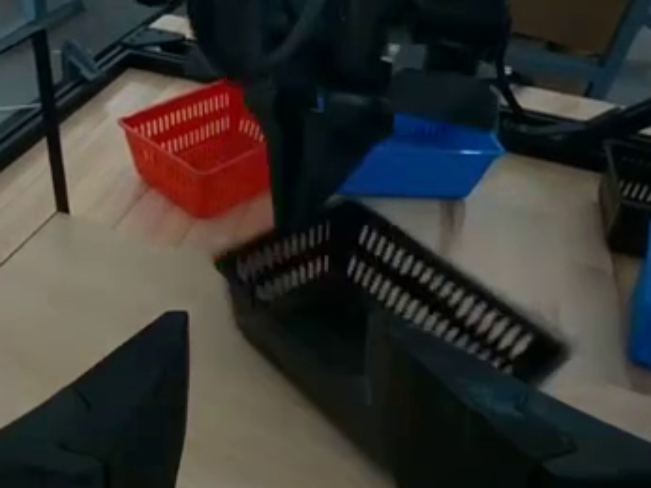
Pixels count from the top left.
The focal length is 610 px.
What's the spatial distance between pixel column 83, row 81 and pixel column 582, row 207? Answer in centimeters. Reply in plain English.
From pixel column 83, row 81 to pixel column 582, row 207 it is 52.6 cm.
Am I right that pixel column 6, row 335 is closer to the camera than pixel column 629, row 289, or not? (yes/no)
yes
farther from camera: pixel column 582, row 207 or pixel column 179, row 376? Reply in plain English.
For pixel column 582, row 207 versus pixel column 179, row 376, the deeper object is pixel column 582, row 207.
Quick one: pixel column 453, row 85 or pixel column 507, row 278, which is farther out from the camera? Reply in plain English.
Of pixel column 507, row 278 and pixel column 453, row 85, the one with the larger depth is pixel column 507, row 278.
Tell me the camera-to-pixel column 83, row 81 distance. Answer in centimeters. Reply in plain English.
Measured from the camera, pixel column 83, row 81 is 63.3 cm away.
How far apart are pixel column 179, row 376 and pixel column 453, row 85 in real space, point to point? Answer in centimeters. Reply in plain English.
The direct distance between pixel column 179, row 376 and pixel column 453, row 85 works out to 22.7 cm.
